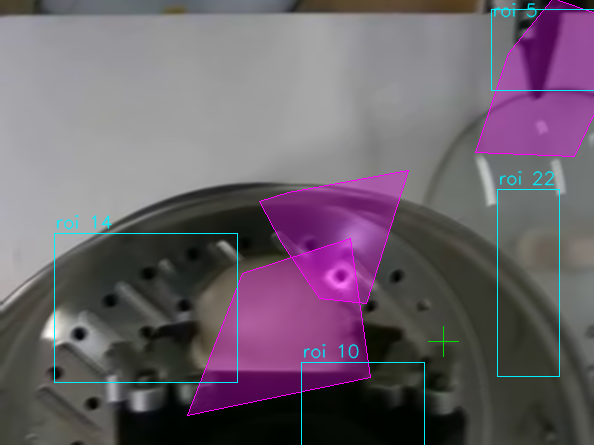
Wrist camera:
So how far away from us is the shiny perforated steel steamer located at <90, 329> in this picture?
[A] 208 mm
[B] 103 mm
[A]
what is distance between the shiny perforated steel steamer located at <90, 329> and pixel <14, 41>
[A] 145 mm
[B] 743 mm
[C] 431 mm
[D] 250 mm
[D]
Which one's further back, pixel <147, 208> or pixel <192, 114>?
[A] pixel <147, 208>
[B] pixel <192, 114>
[B]
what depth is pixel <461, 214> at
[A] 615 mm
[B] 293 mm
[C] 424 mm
[C]
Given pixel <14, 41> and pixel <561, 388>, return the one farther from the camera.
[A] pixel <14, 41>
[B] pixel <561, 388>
[A]
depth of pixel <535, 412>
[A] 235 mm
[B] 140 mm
[A]
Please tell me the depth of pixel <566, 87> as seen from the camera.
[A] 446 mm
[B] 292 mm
[A]
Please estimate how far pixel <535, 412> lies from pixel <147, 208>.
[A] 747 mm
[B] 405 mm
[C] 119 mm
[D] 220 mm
[D]
